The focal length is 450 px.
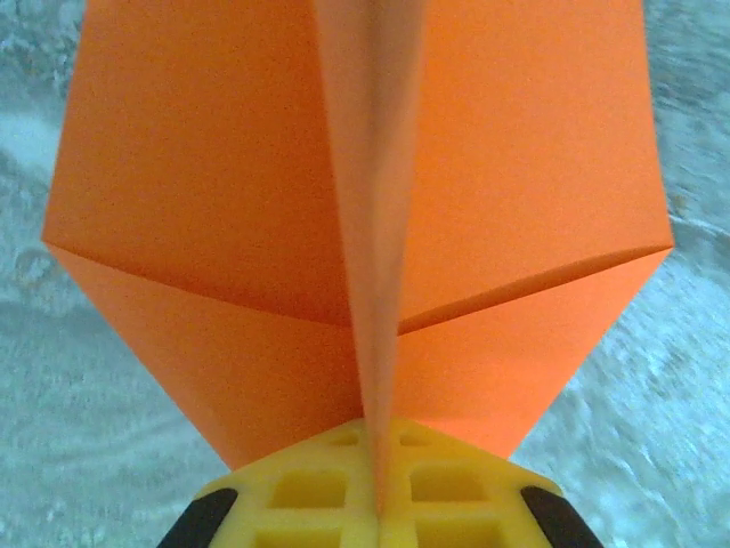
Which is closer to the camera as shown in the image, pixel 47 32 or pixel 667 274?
pixel 47 32

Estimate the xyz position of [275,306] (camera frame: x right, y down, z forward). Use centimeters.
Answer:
(-1.6, 0.5, 7.7)

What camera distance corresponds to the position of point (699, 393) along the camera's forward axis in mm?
142

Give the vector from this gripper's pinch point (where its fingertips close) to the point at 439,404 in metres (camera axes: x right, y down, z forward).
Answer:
(0.012, -0.011, -0.010)

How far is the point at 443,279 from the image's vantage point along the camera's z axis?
0.254 feet

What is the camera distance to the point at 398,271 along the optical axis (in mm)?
76

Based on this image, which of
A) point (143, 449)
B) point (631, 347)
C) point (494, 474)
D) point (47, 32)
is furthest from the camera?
point (631, 347)

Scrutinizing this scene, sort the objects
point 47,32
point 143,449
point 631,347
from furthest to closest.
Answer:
1. point 631,347
2. point 143,449
3. point 47,32

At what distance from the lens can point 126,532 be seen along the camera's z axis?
0.115m

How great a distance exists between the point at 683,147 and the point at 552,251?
7.6 cm

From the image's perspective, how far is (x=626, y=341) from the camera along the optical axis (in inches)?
5.20

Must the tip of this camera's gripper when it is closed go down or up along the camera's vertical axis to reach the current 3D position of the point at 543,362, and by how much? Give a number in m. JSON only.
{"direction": "up", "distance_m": 0.018}

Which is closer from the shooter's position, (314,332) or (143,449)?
(314,332)

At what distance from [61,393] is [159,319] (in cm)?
4.9

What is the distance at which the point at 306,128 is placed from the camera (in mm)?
75

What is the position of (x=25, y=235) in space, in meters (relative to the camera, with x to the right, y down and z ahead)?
(-0.075, -0.008, 0.097)

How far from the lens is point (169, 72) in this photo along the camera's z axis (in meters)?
0.074

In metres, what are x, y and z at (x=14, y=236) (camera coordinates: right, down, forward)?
(-0.077, -0.008, 0.096)

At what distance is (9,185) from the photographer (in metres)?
0.094

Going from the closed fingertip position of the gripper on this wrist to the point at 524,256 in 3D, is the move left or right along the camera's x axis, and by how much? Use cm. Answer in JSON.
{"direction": "right", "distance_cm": 2.6}

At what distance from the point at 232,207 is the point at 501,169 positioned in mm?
47

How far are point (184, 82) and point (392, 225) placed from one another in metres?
0.042

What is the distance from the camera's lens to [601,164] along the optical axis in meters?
0.080

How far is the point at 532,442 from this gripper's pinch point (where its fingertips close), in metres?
0.064

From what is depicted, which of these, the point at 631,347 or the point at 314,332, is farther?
the point at 631,347

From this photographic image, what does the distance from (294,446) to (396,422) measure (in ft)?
0.067

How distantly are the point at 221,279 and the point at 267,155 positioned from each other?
2.2 cm
